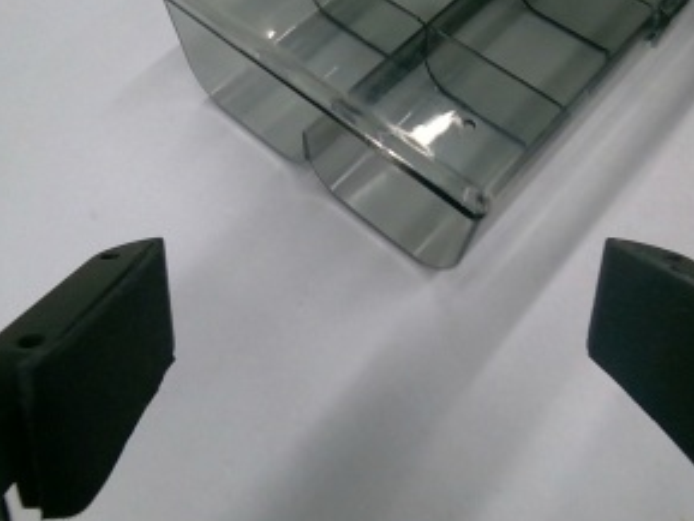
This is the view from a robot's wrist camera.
Query: For the log: distance between the point at (x=591, y=44) and the point at (x=198, y=236) in mm? Roughly is fine. Just the number.
Result: 171
Query: Which is nearer in depth, the point at (x=433, y=234) or the point at (x=671, y=42)?
Result: point at (x=433, y=234)
Query: Am I right that the point at (x=147, y=34) is closer to the camera than the point at (x=198, y=236), or not? (yes/no)
Result: no
